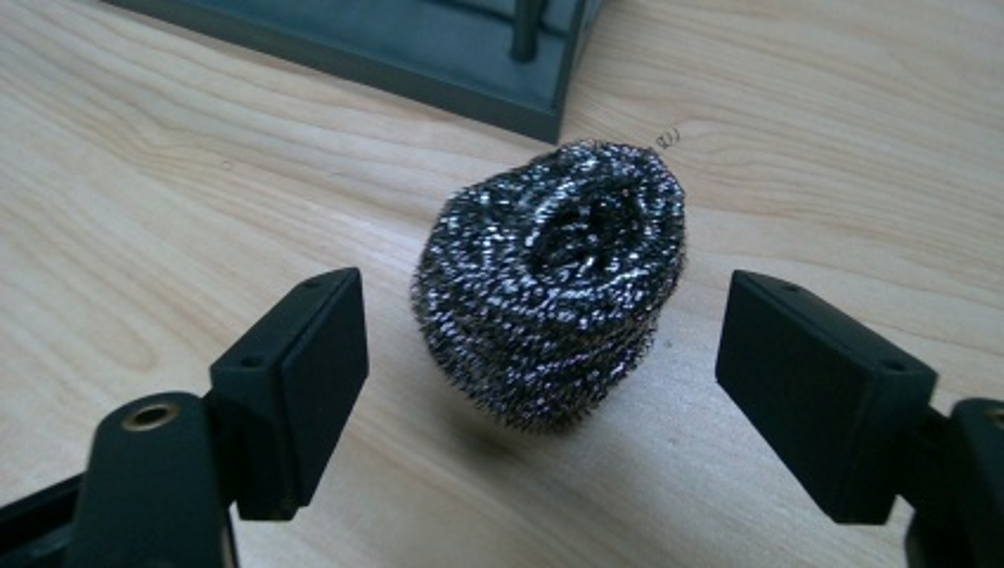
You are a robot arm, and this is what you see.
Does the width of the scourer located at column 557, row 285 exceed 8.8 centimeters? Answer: no
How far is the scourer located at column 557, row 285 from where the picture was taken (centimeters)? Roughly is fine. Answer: 10 centimeters
